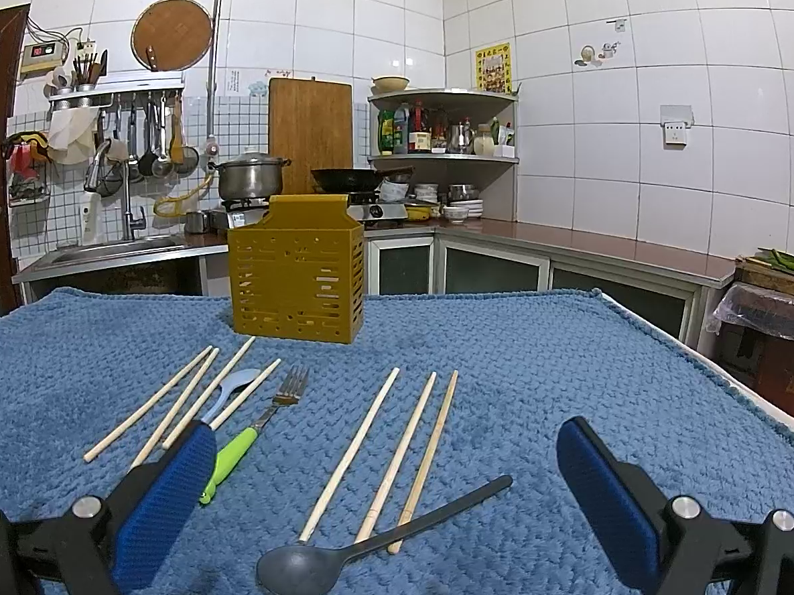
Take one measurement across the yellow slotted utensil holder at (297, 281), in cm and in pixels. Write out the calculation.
True span ~ 16.2 cm
Edge pixels: (229, 269), (364, 269)
Span in pixels = 364 - 229 = 135 px
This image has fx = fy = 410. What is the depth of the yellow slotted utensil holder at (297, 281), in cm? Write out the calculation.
Depth = focal length * true span / span in pixels = 410 * 16.2 / 135 = 49.2 cm
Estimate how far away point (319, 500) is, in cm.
22.3
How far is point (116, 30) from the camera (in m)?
1.190
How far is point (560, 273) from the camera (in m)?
1.188
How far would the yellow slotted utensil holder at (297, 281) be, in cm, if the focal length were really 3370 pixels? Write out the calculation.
Depth = focal length * true span / span in pixels = 3370 * 16.2 / 135 = 404.4 cm
